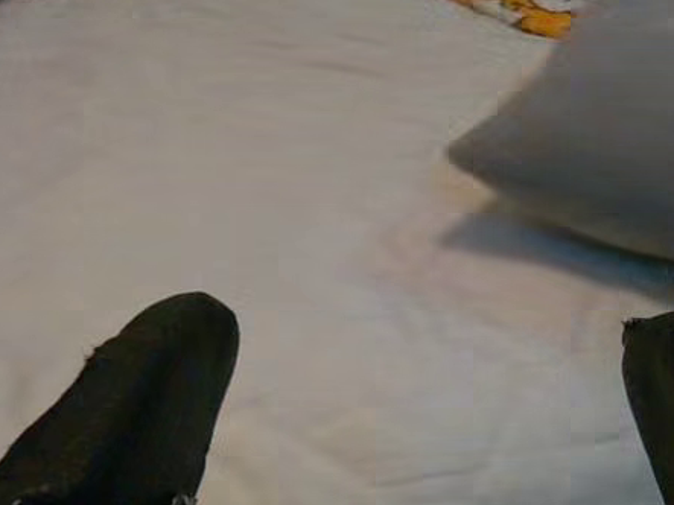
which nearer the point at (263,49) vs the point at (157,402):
The point at (157,402)
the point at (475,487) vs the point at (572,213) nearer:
The point at (475,487)
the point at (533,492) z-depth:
32.9 cm
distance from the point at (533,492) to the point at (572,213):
17.3 cm
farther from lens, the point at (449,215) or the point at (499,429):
The point at (449,215)
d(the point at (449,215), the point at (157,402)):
44.1 cm
